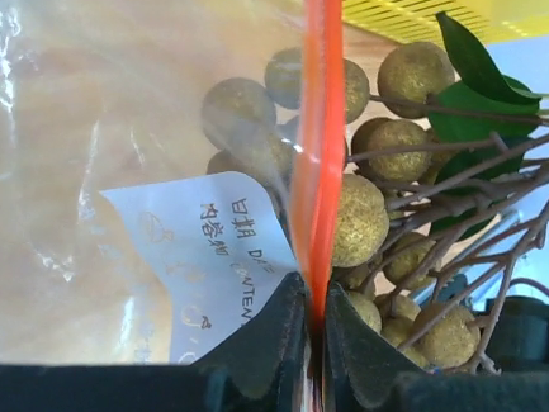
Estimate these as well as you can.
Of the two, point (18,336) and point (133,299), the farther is point (133,299).
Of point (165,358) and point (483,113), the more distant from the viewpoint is point (165,358).
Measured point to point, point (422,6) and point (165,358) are 33.5 centimetres apart.
